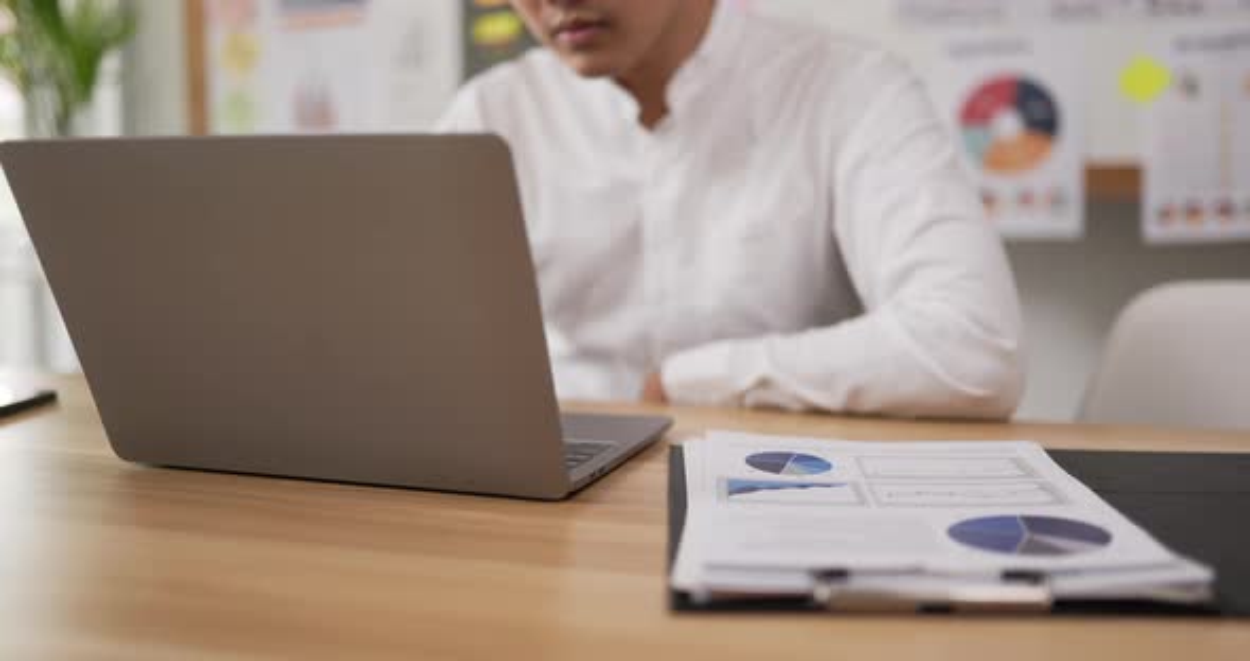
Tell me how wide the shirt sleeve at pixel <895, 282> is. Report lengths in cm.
14.5 cm
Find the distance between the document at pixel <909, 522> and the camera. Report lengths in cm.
79.4 cm
